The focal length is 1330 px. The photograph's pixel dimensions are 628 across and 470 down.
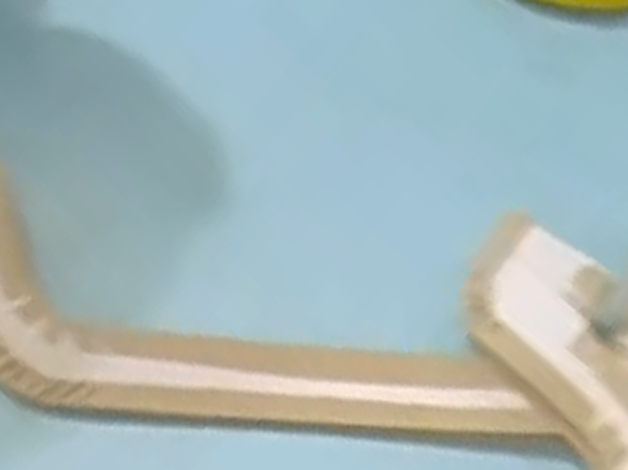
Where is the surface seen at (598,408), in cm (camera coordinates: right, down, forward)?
(7.6, 4.6, 35.9)

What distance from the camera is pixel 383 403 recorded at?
36.7 cm

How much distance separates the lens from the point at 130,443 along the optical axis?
14.25 inches

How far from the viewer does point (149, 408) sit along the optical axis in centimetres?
36.4

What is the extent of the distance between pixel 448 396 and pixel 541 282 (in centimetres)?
4.2

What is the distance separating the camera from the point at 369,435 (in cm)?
36.4

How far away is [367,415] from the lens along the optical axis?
0.365 m

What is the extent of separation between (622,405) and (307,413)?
0.276 ft

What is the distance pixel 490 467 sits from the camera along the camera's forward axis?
1.179ft

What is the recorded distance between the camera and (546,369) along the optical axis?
0.366 metres

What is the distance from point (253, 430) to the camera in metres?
0.364

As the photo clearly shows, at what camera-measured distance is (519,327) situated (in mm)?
373

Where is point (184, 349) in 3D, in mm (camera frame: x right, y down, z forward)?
(-36, 32, 371)

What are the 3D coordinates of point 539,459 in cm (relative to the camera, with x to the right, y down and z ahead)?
(6.0, 6.0, 35.8)
